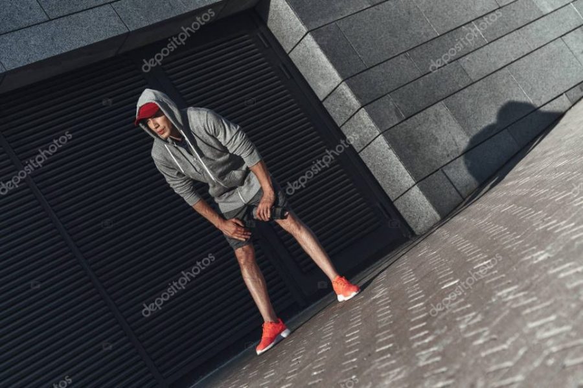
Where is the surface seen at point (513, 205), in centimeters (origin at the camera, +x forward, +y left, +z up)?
(567, -198, -11)

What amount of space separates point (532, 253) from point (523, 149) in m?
5.48

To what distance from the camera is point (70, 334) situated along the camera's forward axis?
686 centimetres

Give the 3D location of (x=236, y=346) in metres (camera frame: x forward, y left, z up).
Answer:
(7.41, 0.64, -1.78)

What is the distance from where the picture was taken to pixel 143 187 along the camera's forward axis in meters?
7.85

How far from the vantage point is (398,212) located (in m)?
8.80

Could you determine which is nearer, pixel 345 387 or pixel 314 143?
pixel 345 387

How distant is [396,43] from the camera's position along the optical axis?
8.96 metres

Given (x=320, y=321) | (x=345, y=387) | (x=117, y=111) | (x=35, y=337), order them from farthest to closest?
(x=117, y=111), (x=35, y=337), (x=320, y=321), (x=345, y=387)

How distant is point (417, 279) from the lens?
5.00m

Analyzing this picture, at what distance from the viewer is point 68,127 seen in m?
7.72

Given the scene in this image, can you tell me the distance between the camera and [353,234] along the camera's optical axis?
8.53m

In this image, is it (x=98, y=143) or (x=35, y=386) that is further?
(x=98, y=143)

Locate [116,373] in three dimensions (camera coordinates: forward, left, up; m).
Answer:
(6.89, 1.89, -1.95)

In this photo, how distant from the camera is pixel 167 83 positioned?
8.45 m

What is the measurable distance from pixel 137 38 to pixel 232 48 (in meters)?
1.43

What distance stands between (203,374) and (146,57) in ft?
13.7

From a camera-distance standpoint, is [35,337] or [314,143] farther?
[314,143]

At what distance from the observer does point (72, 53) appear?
7.44 m

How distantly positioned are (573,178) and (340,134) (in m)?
4.33

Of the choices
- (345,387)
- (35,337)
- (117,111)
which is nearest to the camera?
(345,387)

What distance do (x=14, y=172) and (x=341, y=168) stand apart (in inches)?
164

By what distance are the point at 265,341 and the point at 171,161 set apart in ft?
5.91
